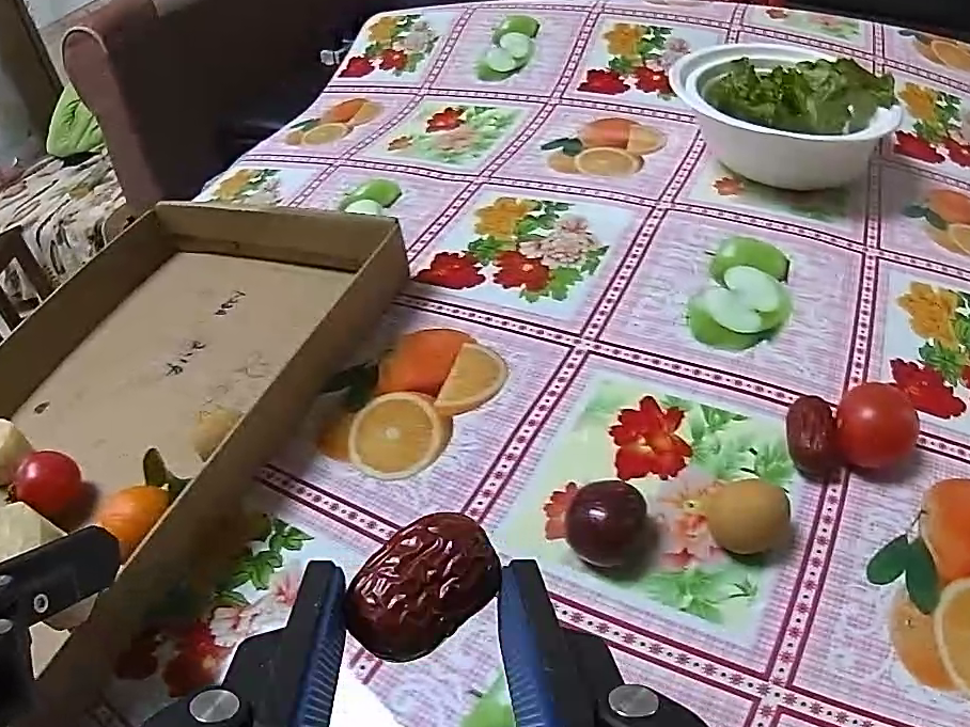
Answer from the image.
Question: Zoomed in at the top of this image and scrolling down, which of the tomato at (877, 415) or the wrinkled dark red date at (432, 574) comes into view first?
Answer: the tomato

Question: Once the picture is rotated 180 degrees, which would have the smaller top-origin y pixel value, the wrinkled dark red date at (432, 574) or the tomato at (877, 415)?
Answer: the wrinkled dark red date

Question: Moving straight at a fixed speed, which of the tomato at (877, 415) or the wrinkled dark red date at (432, 574) would take the camera more seconds to touch?
Answer: the tomato

Question: If the dark fruit at (610, 512) is struck on the side facing away from the tomato at (877, 415), which way does it get knocked from the camera's view, right or left?
Answer: right

Question: Which way should I push the tomato at (877, 415) to get it farther from the wrinkled dark red date at (432, 574): right or left, from the camera's view?
Answer: right

Question: In the camera view, does sliding the wrinkled dark red date at (432, 574) toward the dark fruit at (610, 512) mean moving it right or left?
Answer: right

